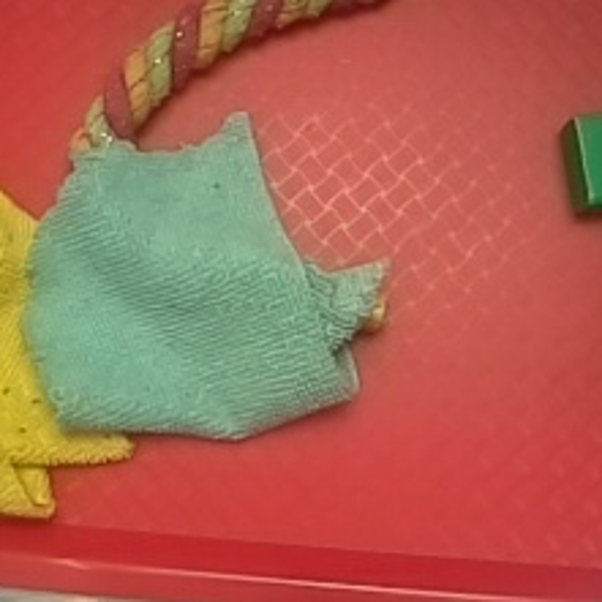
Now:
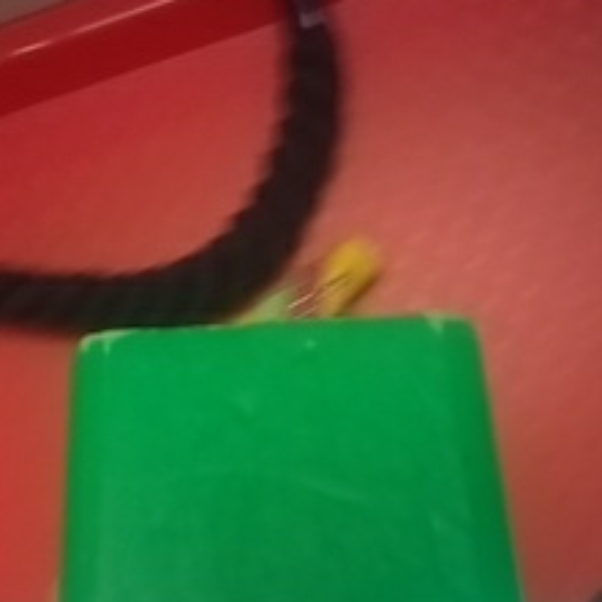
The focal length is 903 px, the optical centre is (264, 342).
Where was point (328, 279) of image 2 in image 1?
out of view
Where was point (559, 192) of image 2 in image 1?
out of view
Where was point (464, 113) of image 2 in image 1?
out of view
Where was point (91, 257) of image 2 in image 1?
out of view
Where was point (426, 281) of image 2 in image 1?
out of view
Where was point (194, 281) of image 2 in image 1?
out of view
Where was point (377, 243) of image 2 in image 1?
out of view
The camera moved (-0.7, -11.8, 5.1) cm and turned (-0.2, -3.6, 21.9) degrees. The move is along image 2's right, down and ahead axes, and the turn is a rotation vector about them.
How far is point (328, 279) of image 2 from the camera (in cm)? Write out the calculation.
Match in image 1: out of view, so can't triangulate
Depth ≈ 23.6 cm
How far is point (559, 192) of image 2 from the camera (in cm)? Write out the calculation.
Match in image 1: out of view, so can't triangulate
Depth ≈ 23.7 cm
